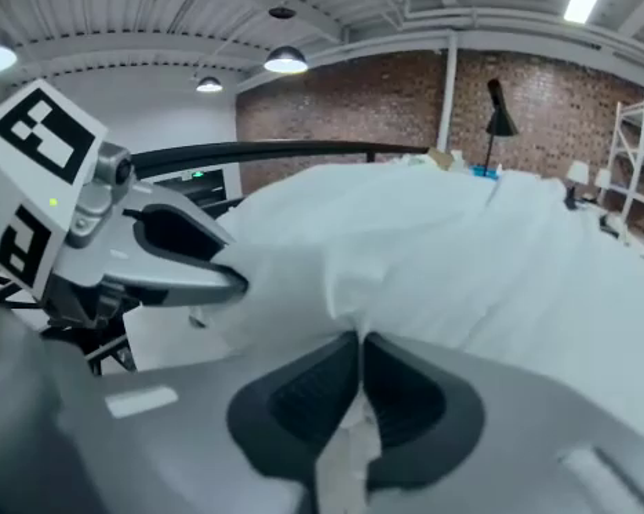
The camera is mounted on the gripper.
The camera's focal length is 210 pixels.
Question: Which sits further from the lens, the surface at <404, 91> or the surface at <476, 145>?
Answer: The more distant is the surface at <404, 91>.

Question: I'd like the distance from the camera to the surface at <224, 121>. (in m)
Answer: It's roughly 4.80 m from the lens.

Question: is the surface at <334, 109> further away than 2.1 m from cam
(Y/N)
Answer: Y

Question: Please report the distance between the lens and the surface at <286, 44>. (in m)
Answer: Its depth is about 2.86 m.

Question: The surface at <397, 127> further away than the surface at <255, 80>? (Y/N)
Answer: N

